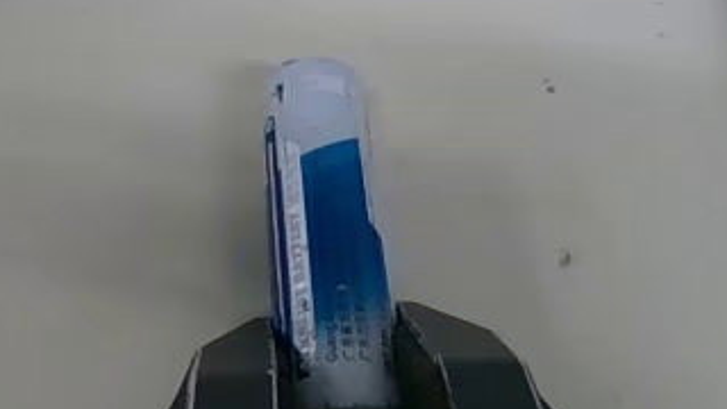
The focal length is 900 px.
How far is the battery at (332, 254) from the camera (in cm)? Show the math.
Actual size ≈ 1.2 cm
Edge pixels: (271, 261), (382, 250)
Apparent size = √((382 - 271)² + (261 - 250)²) = 112 px
Distance from the camera = focal length × actual size / apparent size = 900 × 1.2 / 112 = 9.6 cm
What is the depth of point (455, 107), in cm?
13.1
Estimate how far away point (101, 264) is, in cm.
11.3
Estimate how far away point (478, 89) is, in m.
0.13
